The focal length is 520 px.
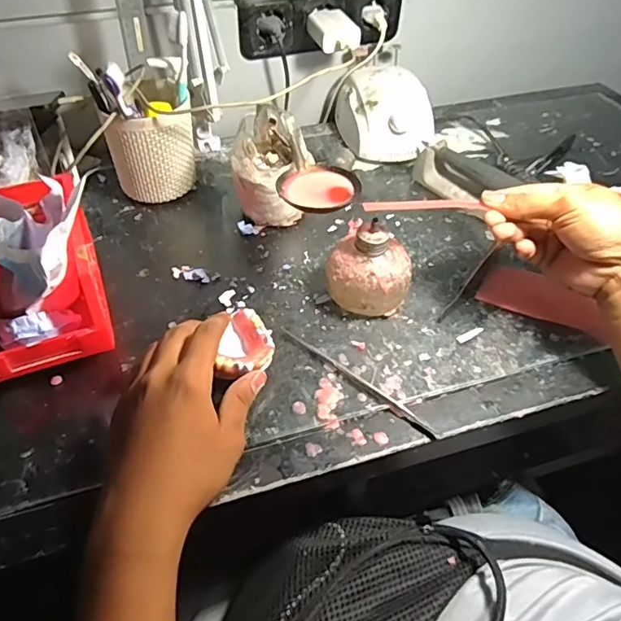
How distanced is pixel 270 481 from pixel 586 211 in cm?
30.4

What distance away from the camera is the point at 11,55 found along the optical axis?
55.8cm

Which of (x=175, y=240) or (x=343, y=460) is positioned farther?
(x=175, y=240)

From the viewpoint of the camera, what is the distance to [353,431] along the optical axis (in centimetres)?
40.5

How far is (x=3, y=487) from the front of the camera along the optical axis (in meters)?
0.357

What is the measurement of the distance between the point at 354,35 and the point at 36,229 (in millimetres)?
440

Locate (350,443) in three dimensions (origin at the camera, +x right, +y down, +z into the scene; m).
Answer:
(0.029, 0.098, 0.397)

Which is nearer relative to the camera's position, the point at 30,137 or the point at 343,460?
the point at 343,460

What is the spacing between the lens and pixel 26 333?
1.290 feet

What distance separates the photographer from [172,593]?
32.0 cm

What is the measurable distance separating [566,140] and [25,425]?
69.9 cm

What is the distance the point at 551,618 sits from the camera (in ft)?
1.087

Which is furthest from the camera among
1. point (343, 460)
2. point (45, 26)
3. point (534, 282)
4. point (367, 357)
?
point (45, 26)

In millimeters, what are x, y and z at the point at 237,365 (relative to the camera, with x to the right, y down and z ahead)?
(-57, 42, 404)

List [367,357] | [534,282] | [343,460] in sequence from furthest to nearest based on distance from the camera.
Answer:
[534,282] > [367,357] > [343,460]

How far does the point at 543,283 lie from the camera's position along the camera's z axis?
0.488 metres

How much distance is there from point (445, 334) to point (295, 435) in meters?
0.164

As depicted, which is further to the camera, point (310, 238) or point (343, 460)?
point (310, 238)

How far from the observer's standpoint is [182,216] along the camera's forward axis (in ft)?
1.859

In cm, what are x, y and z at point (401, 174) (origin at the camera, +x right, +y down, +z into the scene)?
(11.2, -16.9, 63.9)

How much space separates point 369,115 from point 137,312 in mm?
366

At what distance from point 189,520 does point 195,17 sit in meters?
0.479

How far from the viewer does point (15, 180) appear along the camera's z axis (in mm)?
483
